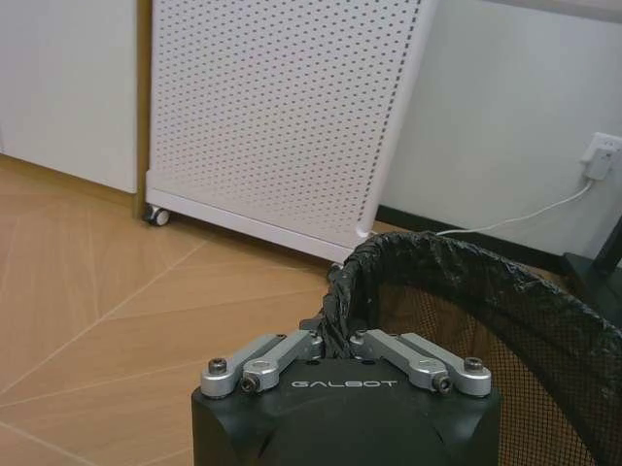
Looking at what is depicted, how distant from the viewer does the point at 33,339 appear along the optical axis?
1.932ft

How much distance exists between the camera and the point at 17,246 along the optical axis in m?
0.791

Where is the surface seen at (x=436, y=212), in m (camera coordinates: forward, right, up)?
(1.263, 0.416, 0.087)

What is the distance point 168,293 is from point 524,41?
110.1cm

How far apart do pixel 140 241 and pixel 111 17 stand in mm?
481

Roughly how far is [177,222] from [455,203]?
0.853 metres

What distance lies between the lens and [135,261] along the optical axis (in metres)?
0.828

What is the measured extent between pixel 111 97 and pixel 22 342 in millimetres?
557

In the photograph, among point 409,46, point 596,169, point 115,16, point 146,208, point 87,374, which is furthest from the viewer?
point 596,169

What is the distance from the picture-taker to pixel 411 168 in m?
1.233

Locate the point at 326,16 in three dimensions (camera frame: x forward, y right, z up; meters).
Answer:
(0.697, 0.028, 0.407)

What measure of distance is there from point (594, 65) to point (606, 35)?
0.070 metres

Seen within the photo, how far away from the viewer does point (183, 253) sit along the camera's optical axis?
2.936 feet

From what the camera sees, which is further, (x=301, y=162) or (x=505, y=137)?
(x=505, y=137)

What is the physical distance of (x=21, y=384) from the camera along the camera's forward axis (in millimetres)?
518

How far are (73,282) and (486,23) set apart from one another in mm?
1184

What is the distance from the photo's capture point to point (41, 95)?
90.9 centimetres

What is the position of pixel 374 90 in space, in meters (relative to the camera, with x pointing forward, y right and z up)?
(0.722, 0.120, 0.280)

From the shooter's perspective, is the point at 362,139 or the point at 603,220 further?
the point at 603,220

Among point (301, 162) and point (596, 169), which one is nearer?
point (301, 162)

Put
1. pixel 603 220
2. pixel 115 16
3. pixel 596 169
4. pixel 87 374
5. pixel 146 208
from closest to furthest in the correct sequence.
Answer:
pixel 87 374, pixel 115 16, pixel 146 208, pixel 596 169, pixel 603 220

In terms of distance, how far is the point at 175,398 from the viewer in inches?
21.57

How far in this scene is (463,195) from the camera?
121.8 cm
